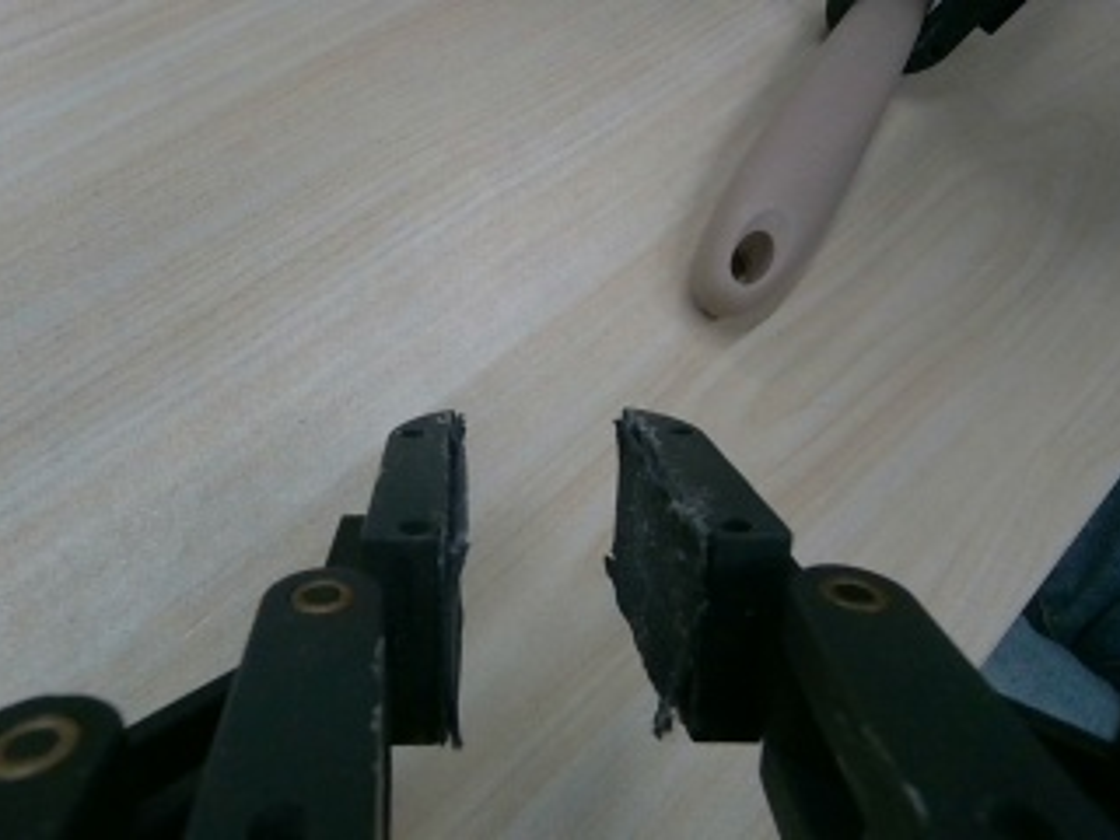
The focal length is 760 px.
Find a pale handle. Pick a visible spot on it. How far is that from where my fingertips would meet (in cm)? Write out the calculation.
Where the fingertips would meet: pixel (548, 463), depth ≈ 11.2 cm
Pale handle: pixel (771, 218), depth ≈ 16.5 cm
Forward = object depth - fingertip depth = 16.5 - 11.2 = 5.3 cm
Right of the fingertips ≈ 5.4 cm
Down from the fingertips ≈ -5.0 cm
Straight-line distance = √(forward² + right² + down²) = √(5.3² + 5.4² + (-5.0)²) = 9.1 cm
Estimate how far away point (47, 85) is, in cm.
15.2
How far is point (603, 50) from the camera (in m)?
0.189
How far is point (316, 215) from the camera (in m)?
0.155
